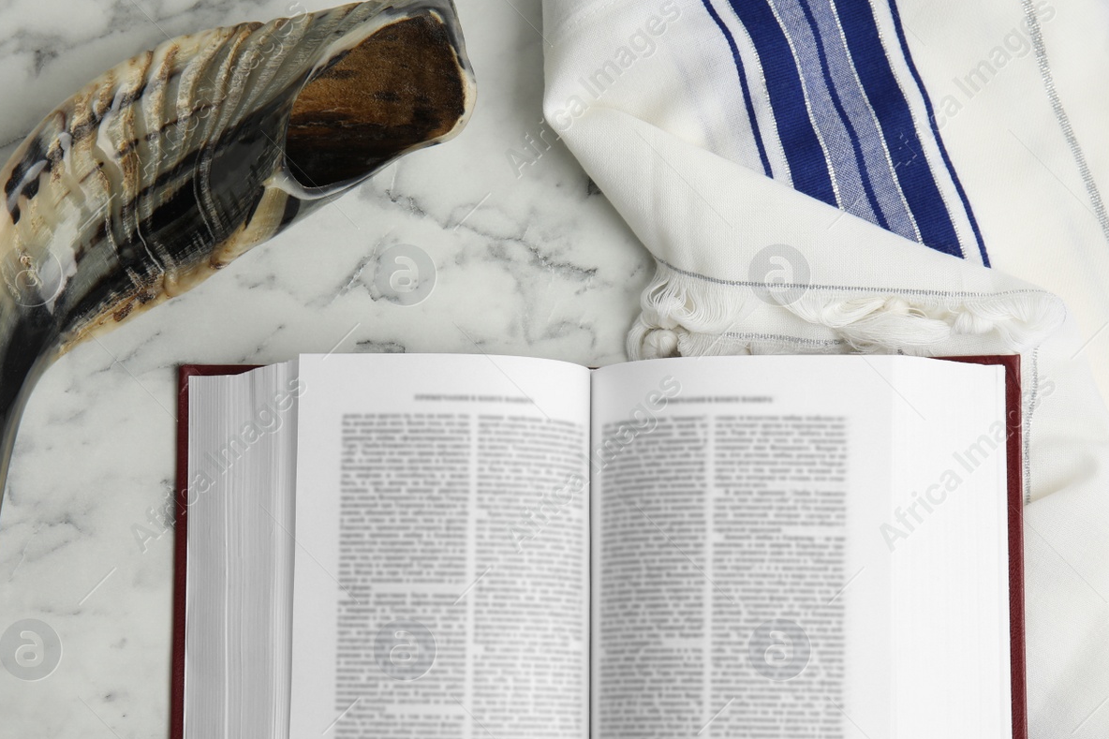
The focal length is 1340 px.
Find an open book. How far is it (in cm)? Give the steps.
Pixel: (599, 618)
Edges: (180, 618), (1019, 618)
Apparent span = 1019 - 180 = 839 px
True span ~ 27.9 cm
Distance from the camera = focal length * true span / apparent span = 1340 * 27.9 / 839 = 44.6 cm
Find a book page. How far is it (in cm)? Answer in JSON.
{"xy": [439, 615], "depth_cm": 44.0}
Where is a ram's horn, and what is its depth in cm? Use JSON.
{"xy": [147, 241], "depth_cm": 44.4}
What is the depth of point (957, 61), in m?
0.489
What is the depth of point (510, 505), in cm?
44.4
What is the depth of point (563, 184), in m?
0.487
